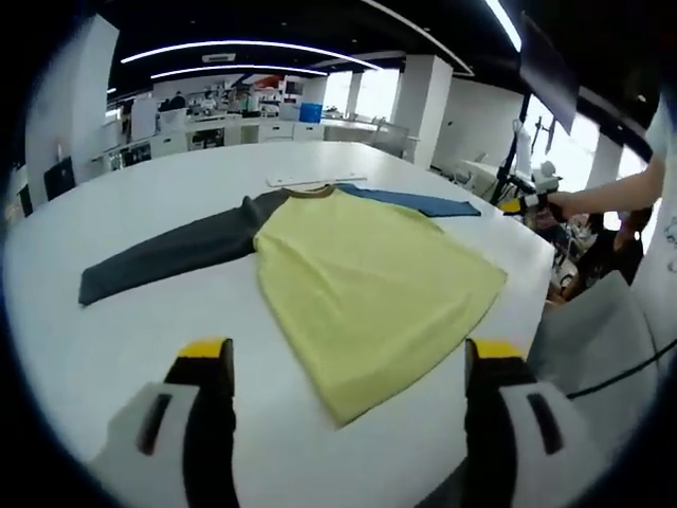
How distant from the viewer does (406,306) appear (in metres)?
0.255

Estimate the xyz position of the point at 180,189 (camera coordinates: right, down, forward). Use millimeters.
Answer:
(-416, -144, 428)

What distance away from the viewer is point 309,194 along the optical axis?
0.462 m

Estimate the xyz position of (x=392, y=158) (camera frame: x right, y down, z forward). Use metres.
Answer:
(0.229, -0.448, 1.037)

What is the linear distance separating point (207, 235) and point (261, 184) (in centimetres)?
24.1

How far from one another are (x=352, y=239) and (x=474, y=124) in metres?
5.309

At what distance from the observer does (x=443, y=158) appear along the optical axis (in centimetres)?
470.3

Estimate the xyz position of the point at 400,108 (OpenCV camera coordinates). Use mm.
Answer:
(1151, -3015, 4057)

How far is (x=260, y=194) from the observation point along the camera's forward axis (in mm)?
451

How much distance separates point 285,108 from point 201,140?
7.850 feet

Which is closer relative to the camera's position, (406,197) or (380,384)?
(380,384)

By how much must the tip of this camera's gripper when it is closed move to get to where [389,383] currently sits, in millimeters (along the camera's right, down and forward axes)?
(41, 72, 48)

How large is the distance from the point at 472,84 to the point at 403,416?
5.895 metres

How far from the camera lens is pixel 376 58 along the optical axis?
14.218 feet

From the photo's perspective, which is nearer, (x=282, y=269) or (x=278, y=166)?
(x=282, y=269)

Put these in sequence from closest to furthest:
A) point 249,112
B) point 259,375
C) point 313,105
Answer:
point 259,375 → point 313,105 → point 249,112

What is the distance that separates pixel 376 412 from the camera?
150 mm

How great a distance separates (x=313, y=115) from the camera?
94.19 inches

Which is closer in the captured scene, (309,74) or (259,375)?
(259,375)

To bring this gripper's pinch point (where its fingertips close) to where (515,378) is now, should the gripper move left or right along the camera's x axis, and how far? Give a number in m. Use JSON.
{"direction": "right", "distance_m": 0.075}

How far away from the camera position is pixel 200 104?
3.784m

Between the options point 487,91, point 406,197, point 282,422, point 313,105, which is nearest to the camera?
point 282,422

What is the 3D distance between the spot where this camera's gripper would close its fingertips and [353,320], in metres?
0.107

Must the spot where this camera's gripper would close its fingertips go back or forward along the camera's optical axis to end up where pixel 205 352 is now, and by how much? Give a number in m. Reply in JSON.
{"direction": "back", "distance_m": 0.046}

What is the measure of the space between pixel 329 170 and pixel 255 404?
637 mm

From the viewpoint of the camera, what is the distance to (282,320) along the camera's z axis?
213 millimetres

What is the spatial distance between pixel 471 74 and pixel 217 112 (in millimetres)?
6151
